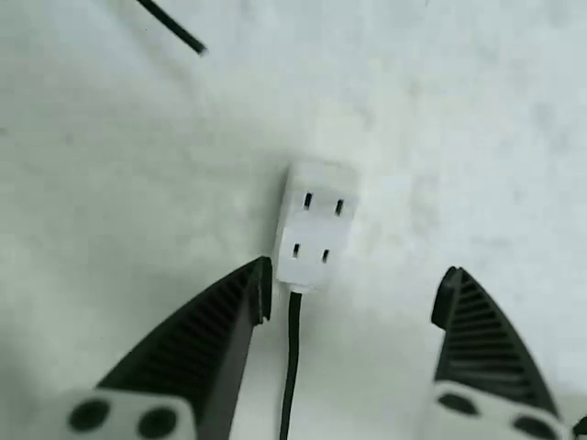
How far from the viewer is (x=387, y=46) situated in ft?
0.498

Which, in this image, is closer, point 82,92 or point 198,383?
point 198,383

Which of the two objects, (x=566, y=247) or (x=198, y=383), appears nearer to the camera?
(x=198, y=383)

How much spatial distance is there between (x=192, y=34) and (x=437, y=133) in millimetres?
101

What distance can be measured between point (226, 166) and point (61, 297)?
124 mm

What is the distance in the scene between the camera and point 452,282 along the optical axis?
0.121 meters

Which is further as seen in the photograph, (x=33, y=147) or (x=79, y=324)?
(x=79, y=324)

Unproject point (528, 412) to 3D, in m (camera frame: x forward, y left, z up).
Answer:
(0.076, -0.044, -0.036)

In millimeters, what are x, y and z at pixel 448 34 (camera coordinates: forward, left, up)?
(148, -57, 64)

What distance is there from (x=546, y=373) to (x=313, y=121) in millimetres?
177

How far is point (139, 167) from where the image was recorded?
0.612 ft

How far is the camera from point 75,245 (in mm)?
210

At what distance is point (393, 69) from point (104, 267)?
0.551 ft

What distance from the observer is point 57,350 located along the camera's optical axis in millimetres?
240

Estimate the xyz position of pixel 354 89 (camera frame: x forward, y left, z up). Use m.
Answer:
(0.160, -0.025, 0.048)

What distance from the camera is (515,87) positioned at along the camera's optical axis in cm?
15.5

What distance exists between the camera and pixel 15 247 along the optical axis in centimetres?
21.2

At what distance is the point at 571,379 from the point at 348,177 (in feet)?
0.534

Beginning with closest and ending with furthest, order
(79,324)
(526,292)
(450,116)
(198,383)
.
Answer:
(198,383), (450,116), (526,292), (79,324)

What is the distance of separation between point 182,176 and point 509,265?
0.503 feet

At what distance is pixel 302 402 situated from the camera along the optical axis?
0.784ft

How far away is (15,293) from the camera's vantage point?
22.7 centimetres

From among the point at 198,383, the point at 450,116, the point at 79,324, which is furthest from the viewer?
the point at 79,324
